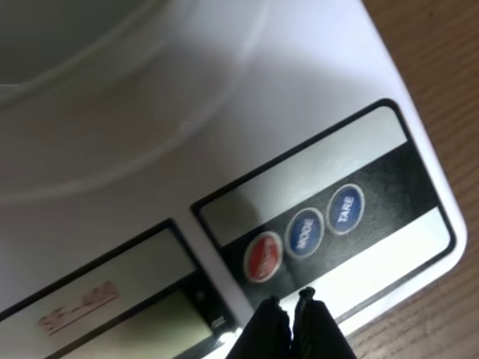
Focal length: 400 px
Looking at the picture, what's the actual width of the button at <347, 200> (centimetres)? About 1.1 centimetres across.
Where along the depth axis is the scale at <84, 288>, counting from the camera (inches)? Around 4.3 inches.
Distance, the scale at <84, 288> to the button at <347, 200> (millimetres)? Straight line: 79 millimetres.
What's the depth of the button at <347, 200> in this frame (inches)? The button at <347, 200> sits about 4.8 inches away.
